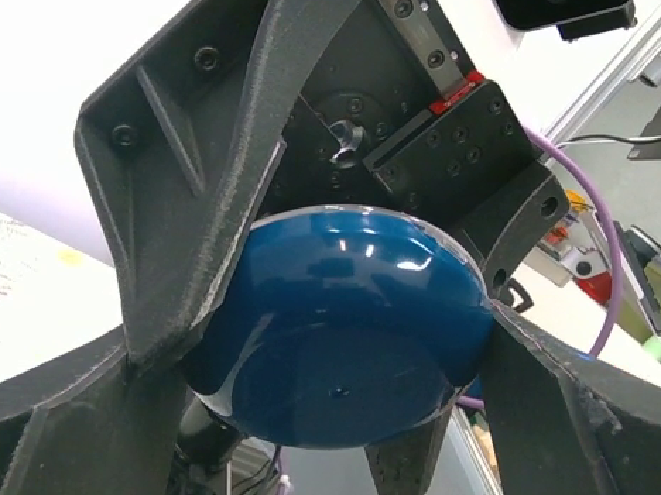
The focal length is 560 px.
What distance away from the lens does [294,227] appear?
0.354ft

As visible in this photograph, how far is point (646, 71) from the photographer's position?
2.318 ft

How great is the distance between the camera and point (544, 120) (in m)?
0.74

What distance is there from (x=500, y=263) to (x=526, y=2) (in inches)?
3.45

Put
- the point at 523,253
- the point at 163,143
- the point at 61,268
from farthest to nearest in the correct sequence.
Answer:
the point at 61,268 > the point at 523,253 > the point at 163,143

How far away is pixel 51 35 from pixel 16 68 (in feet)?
0.18

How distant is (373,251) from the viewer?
10.5 centimetres

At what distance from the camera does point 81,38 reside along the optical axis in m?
0.61

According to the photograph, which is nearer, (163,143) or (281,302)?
(281,302)

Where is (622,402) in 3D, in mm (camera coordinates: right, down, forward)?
(42, 22, 79)

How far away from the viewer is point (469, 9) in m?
0.67

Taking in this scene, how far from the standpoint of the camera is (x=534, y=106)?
0.73 metres

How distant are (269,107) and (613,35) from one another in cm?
74.4

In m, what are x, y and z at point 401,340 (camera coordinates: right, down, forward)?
(0.014, 0.018, 0.110)

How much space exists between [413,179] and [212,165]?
3.50 inches

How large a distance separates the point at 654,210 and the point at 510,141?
3.26 m

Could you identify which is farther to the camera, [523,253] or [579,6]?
[523,253]

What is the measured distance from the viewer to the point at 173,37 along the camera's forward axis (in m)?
0.14

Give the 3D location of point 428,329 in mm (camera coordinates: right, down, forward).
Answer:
(19, 16, 110)

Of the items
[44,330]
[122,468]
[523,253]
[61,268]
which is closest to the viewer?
[122,468]

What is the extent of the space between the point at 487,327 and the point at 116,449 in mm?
82

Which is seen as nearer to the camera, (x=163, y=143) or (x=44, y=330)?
(x=163, y=143)

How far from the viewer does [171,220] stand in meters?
0.12
